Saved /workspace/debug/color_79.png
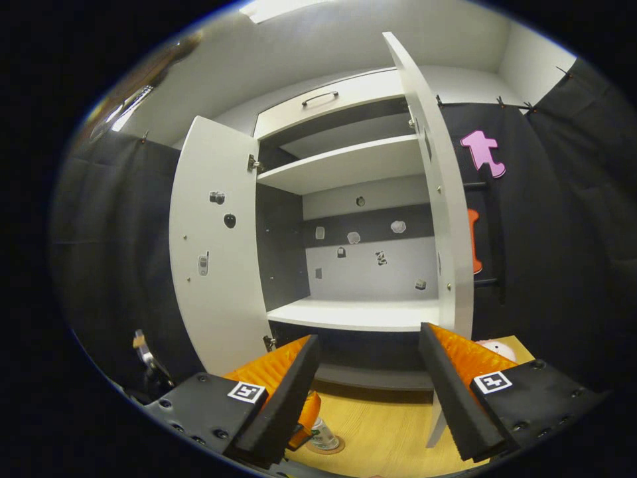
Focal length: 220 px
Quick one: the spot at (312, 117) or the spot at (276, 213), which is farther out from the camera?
Probably the spot at (276, 213).

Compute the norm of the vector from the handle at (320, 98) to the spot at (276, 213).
Looks like 44.4 cm.

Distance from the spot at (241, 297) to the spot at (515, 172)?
Close to 119.6 cm.

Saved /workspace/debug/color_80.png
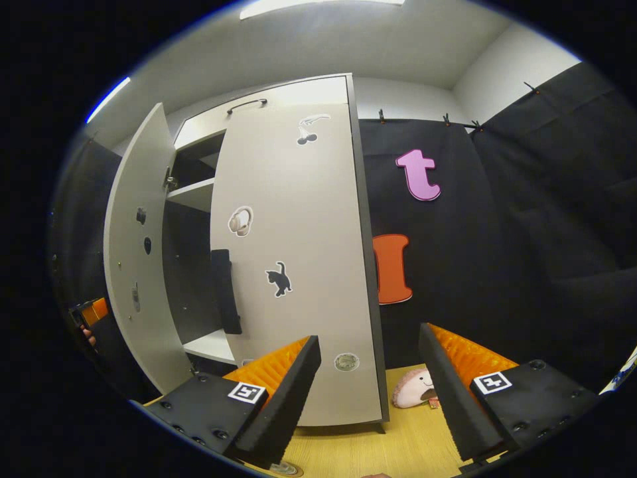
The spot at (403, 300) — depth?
The camera is 80.7 cm from the spot at (403, 300).

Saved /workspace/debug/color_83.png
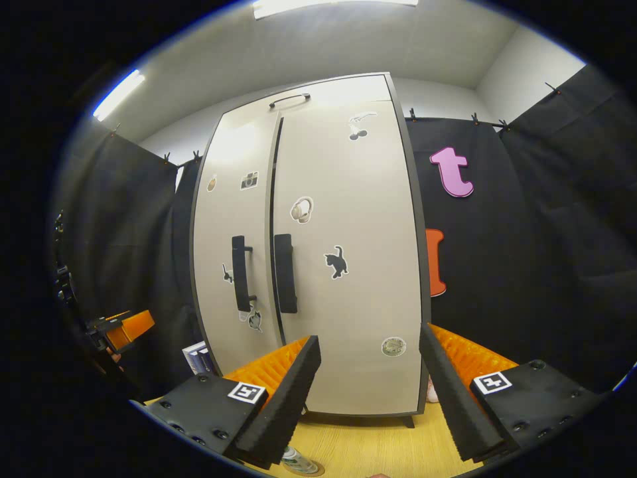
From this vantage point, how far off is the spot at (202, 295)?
45.3 cm from the camera.

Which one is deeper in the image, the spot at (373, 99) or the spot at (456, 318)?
the spot at (456, 318)

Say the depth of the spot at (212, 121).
About 152.5 cm.

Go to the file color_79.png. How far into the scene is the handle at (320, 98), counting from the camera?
Looks like 51.0 cm.

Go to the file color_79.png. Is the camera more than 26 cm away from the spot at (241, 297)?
Yes

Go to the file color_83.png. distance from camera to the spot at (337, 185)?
About 39.1 cm.

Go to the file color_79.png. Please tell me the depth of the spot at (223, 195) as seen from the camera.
50.5 cm from the camera.

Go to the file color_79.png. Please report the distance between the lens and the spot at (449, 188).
Looks like 14.2 cm.

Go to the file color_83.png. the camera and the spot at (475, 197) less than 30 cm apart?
No

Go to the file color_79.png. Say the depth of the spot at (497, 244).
Maybe 66.2 cm.

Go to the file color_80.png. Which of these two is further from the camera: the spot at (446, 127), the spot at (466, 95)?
That would be the spot at (466, 95).

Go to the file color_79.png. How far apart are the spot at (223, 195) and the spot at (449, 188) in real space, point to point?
The distance is about 51.2 cm.

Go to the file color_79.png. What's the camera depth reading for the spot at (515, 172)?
It's 60.5 cm away.

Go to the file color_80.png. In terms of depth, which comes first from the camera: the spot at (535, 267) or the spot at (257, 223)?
That's the spot at (257, 223).

